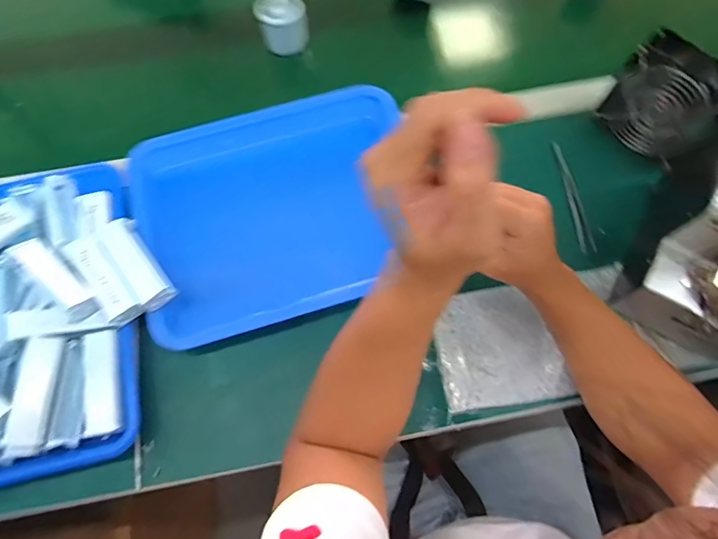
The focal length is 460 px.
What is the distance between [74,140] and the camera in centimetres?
116.4

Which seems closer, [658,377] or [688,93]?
[658,377]

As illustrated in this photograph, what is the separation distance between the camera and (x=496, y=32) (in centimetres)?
246.6

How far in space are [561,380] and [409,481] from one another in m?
0.25

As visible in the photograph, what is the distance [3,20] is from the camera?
1029 mm

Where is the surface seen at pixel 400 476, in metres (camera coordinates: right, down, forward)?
(0.055, 0.272, 0.598)

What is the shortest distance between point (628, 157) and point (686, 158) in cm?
6.0

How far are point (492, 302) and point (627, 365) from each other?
14.0 cm

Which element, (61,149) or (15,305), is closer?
(15,305)

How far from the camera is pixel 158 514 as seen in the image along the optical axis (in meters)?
1.07

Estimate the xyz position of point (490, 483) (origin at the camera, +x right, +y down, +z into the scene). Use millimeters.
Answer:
(175, 285, 608)

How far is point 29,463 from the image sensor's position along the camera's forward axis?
448 mm

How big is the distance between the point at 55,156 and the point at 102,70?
0.25 metres

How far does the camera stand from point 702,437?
391mm

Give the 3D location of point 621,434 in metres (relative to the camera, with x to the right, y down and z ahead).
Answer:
(0.252, 0.159, 0.438)

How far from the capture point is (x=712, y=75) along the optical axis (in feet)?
1.55

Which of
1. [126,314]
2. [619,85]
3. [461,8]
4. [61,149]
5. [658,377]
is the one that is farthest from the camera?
[461,8]

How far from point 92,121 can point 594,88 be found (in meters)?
1.18

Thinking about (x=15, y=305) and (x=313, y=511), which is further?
(x=15, y=305)

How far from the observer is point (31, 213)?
0.51 metres

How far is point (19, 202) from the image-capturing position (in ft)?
1.69

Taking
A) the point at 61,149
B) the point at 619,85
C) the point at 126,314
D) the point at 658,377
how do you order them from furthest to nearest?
the point at 61,149 > the point at 619,85 > the point at 126,314 > the point at 658,377

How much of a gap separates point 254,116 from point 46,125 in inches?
33.26
